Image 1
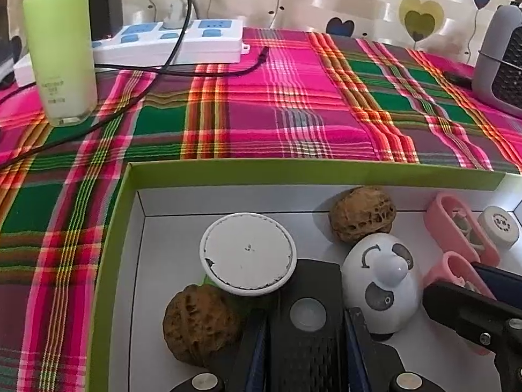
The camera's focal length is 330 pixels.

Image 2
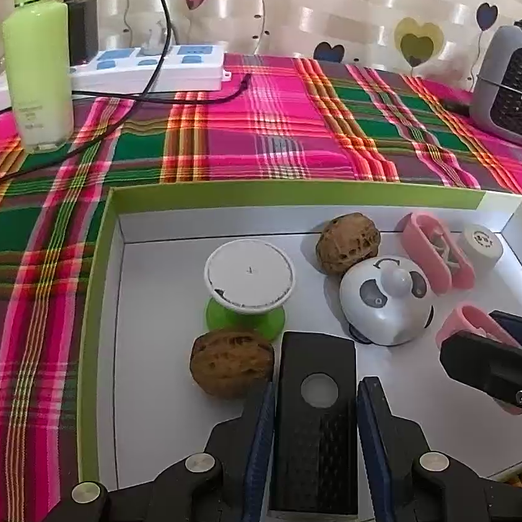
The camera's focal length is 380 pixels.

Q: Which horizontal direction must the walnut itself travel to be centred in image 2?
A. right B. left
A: B.
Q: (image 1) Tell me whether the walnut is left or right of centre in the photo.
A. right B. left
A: A.
